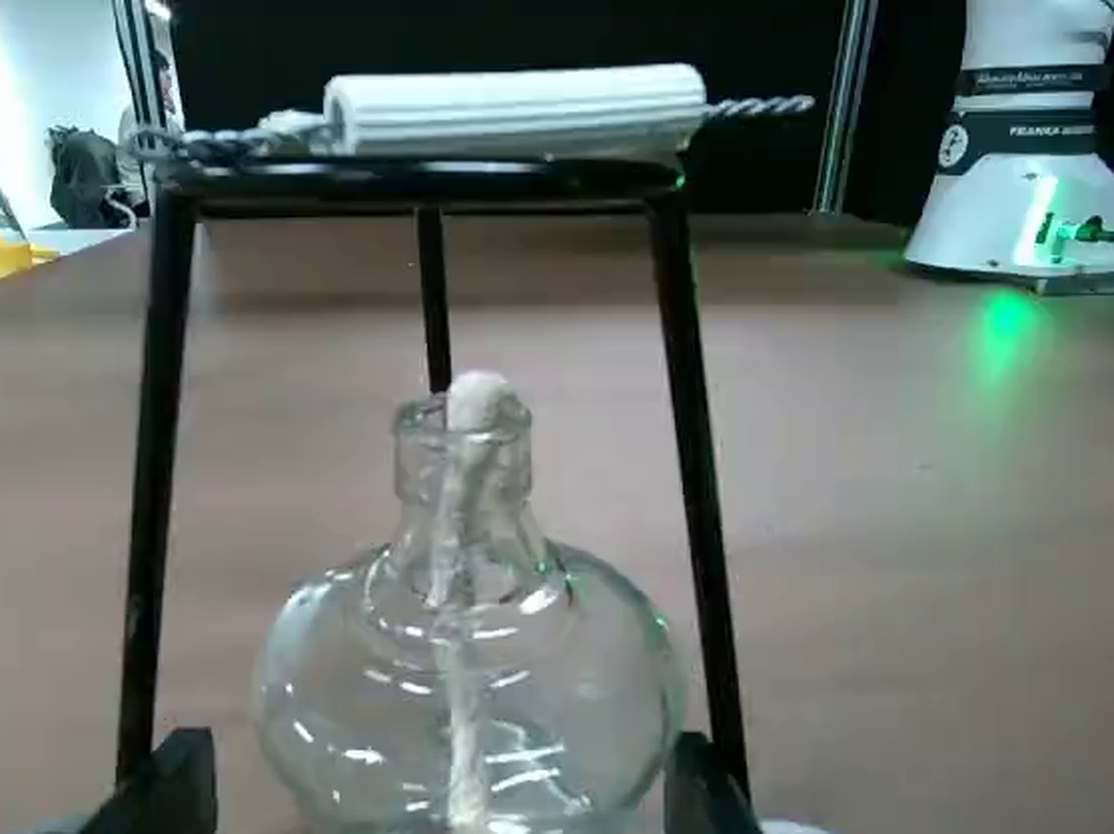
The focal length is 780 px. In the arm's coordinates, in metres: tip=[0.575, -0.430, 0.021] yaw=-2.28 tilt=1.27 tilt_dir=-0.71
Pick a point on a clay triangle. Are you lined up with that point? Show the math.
Clay triangle: at (516, 110)
Going straight down, the gripper lands at: (445, 740)
Error right in the picture ~ 0.015 m
Error up in the picture ~ -0.005 m (as if seen from straight overhead; perspective puts the point's pixel above the landing spot)
Picture right, in the arm's axes = (cos(yaw), sin(yaw)) = (cos(-2.28), sin(-2.28)) = (-0.651, -0.759)
Picture up, in the arm's axes = (-sin(yaw), cos(yaw)) = (0.759, -0.651)
Move = error right * picture right + error up * picture up = 0.015 * (-0.651, -0.759) + (-0.005) * (0.759, -0.651) = (-0.014, -0.008) m
Goal = tip + move = (0.575, -0.430) + (-0.014, -0.008) = (0.561, -0.438) m
Distance to move = sqrt((-0.014)**2 + (-0.008)**2) = 0.016 m
Lined up (within 0.02 m)? 0.016 < 0.02, so yes
